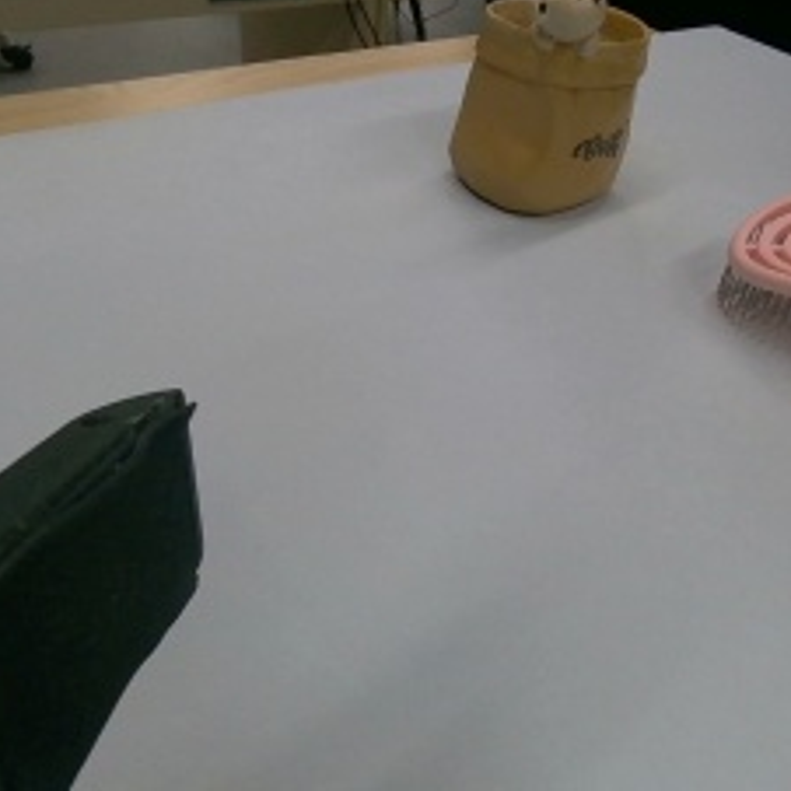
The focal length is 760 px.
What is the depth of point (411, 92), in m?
0.452
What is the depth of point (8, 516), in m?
0.065
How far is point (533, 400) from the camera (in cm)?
25.2
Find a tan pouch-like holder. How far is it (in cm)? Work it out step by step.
Location: (537, 138)
Edge pixels: (469, 84), (628, 127)
Size in pixels = sqrt((628 - 469)**2 + (127 - 84)**2) = 165 px
Actual size ~ 7.4 cm
Distance = focal length * actual size / size in pixels = 760 * 7.4 / 165 = 34.1 cm
